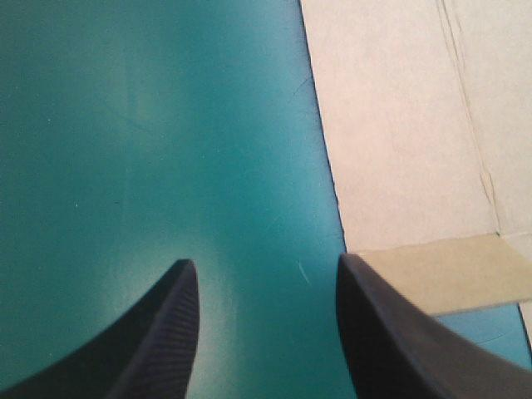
Looking down the gripper's axis, how far ahead of the tips is the box at pixel [400, 100]?
A. 0.926 metres
B. 0.195 metres
C. 2.017 metres
D. 0.425 metres
-> B
What would it take, sideways and vertically, for the arm to point at the box at pixel [400, 100]?
A. 0.099 metres right, 0.020 metres up
B. 0.099 metres left, 0.020 metres up
-> A
